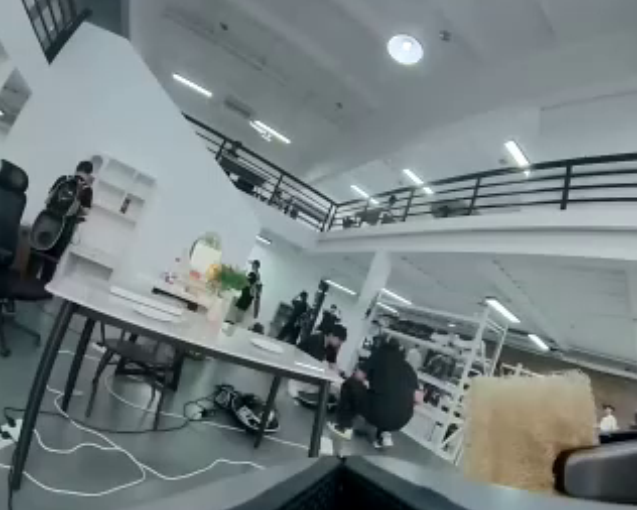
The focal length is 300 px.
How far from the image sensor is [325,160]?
6.453 meters

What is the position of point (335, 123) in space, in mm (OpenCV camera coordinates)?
(314, -2587, 5901)

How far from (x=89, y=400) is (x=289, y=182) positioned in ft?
19.486

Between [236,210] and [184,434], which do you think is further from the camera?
[236,210]

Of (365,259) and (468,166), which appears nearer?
(468,166)

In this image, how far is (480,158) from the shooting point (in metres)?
4.345

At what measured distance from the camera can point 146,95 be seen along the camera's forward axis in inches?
162.36

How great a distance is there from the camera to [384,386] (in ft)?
8.176

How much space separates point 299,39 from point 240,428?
5727 millimetres

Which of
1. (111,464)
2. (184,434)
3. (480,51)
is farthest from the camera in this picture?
(480,51)

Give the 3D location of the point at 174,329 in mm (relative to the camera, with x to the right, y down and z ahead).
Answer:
(-506, 247, 990)

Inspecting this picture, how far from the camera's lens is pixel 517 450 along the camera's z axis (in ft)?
0.430

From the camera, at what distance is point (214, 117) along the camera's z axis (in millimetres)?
6305

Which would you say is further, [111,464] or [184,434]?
[184,434]

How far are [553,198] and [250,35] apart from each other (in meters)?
5.467

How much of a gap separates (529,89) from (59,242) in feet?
21.578

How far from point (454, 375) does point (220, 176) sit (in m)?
4.474

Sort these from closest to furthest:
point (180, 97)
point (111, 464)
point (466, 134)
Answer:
point (111, 464) < point (466, 134) < point (180, 97)

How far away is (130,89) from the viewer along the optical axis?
13.030 ft

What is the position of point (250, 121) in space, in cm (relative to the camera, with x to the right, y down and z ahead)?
(-139.3, -277.2, 618.4)

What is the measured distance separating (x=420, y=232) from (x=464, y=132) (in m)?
1.848

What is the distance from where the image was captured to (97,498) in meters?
0.793

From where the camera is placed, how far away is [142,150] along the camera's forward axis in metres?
4.108
